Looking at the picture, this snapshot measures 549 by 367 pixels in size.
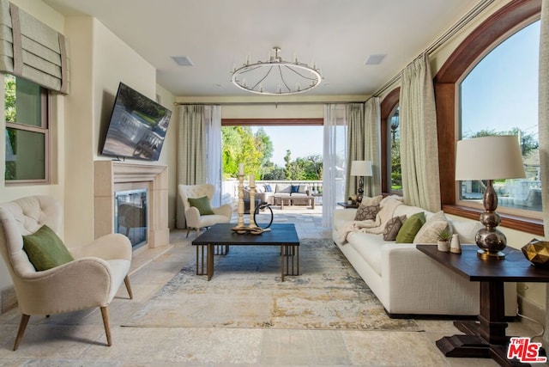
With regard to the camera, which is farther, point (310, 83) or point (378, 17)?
point (310, 83)

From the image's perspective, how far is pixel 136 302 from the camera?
2.65 metres

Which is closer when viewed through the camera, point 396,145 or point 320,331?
point 320,331

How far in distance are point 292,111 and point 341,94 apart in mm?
1026

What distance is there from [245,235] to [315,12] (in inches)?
94.6

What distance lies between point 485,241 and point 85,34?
3.94m

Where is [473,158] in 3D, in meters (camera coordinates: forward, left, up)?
(1.94, -1.24, 0.15)

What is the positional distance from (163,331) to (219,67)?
11.9ft

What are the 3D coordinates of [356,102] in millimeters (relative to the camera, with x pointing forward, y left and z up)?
(6145, -1610, 1584)

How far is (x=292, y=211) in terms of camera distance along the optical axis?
9141 mm

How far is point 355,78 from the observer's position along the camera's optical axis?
5113 mm

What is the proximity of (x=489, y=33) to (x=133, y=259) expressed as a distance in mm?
4539

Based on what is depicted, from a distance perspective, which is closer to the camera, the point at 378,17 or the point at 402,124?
the point at 378,17

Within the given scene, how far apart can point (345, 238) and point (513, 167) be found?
229cm

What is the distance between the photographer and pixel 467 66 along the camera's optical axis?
341 centimetres

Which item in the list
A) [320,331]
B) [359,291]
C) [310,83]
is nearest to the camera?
[320,331]

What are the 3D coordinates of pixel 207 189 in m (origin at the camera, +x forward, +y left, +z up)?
(5.79, 1.25, -0.11)

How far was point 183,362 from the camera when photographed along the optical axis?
6.00 feet

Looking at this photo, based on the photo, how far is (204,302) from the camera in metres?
2.67

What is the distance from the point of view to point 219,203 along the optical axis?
6.23 metres

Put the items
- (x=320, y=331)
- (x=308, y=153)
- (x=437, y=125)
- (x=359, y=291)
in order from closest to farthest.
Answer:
(x=320, y=331)
(x=359, y=291)
(x=437, y=125)
(x=308, y=153)

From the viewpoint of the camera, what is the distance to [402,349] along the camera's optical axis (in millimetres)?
1961

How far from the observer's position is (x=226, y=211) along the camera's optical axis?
549cm
